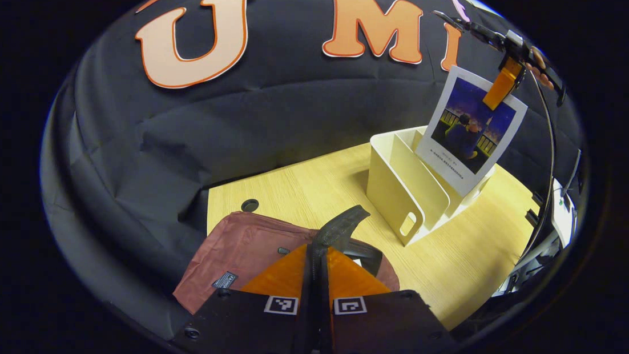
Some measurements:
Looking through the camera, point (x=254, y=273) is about 25.7 centimeters away.
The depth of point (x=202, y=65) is 28.2 centimeters.
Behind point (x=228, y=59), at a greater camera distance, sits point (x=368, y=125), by 31.2 centimeters.
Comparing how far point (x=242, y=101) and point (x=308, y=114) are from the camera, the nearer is point (x=242, y=101).
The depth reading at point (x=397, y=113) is 60.1 centimeters.
